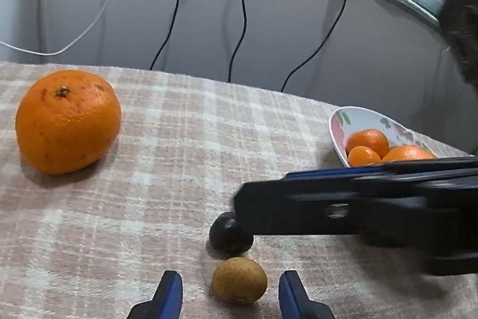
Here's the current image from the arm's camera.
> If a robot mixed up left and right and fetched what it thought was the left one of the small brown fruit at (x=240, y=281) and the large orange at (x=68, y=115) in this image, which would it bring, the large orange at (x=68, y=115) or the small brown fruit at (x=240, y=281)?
The small brown fruit
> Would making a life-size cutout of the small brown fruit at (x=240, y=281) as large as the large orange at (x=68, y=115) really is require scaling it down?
No
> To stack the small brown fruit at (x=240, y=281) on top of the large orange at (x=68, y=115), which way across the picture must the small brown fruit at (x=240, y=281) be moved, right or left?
Left
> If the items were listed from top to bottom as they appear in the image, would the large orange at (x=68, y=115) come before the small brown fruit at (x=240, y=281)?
Yes
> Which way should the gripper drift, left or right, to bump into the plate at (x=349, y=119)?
Right
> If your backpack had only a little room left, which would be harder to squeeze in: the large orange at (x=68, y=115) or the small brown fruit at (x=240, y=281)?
The large orange
